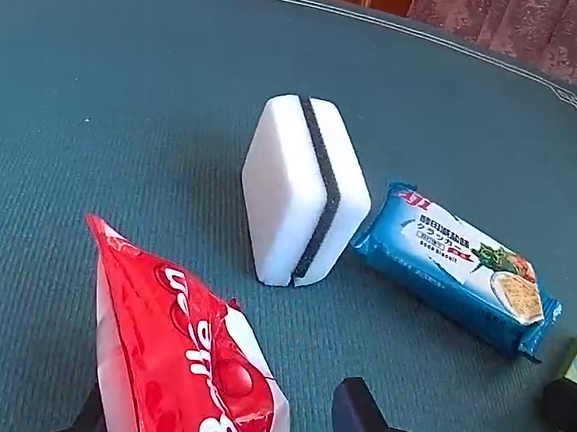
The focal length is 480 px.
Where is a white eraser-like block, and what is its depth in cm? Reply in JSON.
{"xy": [305, 193], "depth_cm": 14.3}
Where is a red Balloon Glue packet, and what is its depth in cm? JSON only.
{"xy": [197, 410], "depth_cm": 9.7}
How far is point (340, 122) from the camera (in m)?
0.17
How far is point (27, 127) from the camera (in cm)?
20.1
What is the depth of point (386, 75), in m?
0.31
